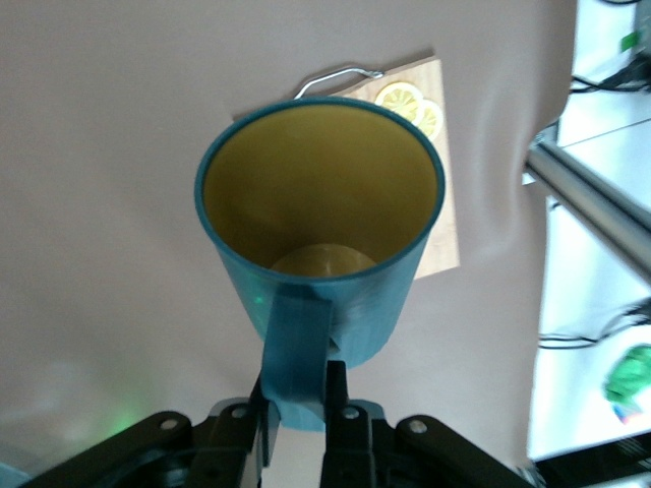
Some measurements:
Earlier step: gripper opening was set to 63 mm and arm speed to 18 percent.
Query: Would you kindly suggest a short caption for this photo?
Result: Robot gripper at work over a table
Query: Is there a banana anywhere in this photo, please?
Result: No, there is no banana in view.
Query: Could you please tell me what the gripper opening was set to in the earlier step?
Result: 63 mm
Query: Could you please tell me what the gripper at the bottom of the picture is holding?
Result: It is holding a blue mug by its handle.
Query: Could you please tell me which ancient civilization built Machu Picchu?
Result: The Inca
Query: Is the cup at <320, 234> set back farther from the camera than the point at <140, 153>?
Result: No
